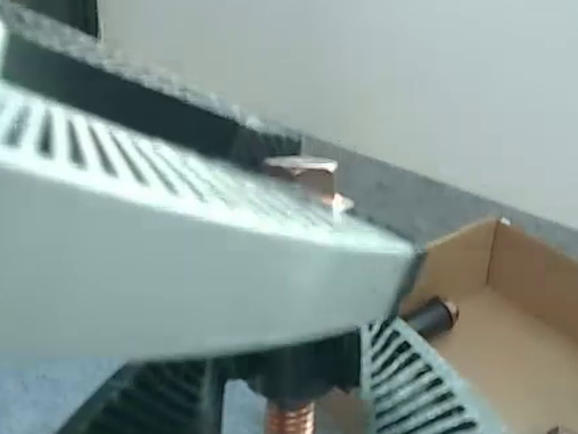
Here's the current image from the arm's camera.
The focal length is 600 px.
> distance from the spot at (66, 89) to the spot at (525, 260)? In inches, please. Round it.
12 inches.
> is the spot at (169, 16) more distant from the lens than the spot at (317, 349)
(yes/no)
Yes.
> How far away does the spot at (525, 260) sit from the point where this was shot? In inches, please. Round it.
14 inches.
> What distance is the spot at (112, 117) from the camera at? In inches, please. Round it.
5 inches.
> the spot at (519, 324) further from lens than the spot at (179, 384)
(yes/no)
Yes.
